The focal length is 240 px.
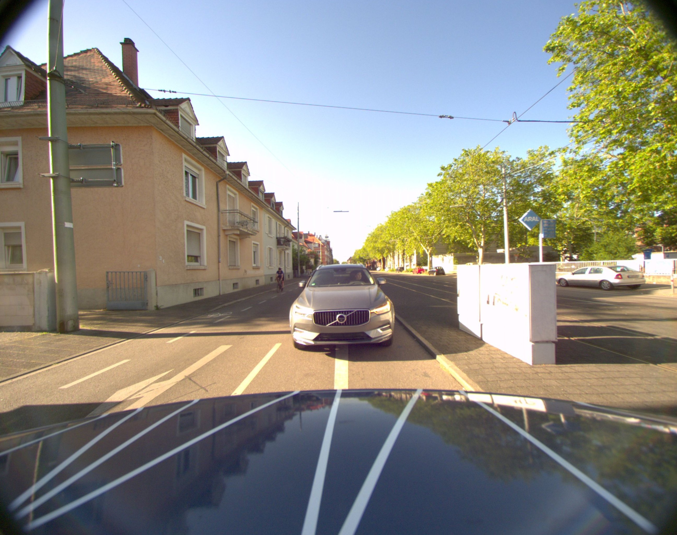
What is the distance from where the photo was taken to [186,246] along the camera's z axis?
11451mm

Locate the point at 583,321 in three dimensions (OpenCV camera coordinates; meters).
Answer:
(6.23, 1.32, 6.08)

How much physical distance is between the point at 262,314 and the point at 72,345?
486 centimetres

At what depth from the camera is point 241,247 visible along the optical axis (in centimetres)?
1723

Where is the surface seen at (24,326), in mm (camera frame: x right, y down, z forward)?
(-7691, 1361, 5797)

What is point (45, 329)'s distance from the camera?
5804mm

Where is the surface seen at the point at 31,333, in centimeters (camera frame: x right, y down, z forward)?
(-749, 154, 578)

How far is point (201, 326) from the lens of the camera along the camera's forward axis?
7478 mm

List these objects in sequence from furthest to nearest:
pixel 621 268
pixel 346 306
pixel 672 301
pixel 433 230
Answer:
pixel 433 230, pixel 621 268, pixel 672 301, pixel 346 306

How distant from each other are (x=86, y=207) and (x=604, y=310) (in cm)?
1847

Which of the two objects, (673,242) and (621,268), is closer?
(621,268)

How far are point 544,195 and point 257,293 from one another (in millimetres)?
28822

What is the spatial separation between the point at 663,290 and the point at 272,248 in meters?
27.6

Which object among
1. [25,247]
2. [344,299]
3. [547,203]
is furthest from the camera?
[547,203]

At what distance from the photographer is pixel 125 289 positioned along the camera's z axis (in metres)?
9.27

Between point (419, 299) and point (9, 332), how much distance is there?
12.9 m

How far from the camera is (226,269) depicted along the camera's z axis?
14.9 m

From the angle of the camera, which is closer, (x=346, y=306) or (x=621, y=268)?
(x=346, y=306)

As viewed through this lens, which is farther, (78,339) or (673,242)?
(673,242)

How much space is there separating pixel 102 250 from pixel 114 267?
0.80 meters

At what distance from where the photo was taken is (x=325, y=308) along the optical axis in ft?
13.4

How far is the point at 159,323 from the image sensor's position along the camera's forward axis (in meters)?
7.76

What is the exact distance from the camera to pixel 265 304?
38.1 ft
